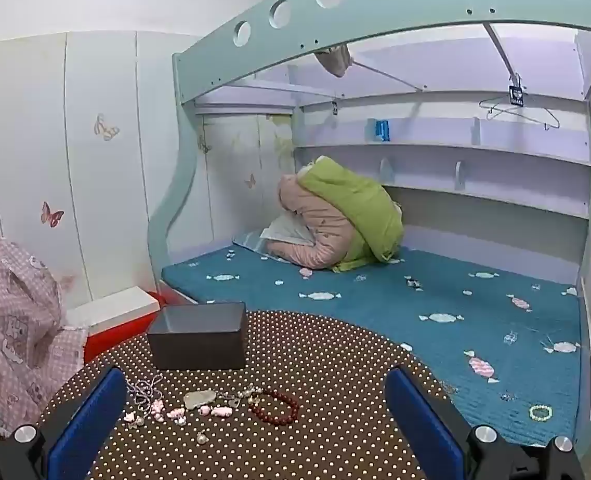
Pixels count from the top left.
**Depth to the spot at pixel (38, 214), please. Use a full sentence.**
From the lens, the spot at pixel (38, 214) is about 1.17 metres away.

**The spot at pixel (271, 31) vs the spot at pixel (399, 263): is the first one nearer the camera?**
yep

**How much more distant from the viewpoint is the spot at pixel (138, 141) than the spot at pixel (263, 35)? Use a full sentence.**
Relative to the spot at pixel (263, 35), the spot at pixel (138, 141) is further back by 0.44 metres.

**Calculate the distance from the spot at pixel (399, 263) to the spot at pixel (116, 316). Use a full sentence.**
The spot at pixel (116, 316) lies at a distance from the spot at pixel (399, 263) of about 1.42 metres.

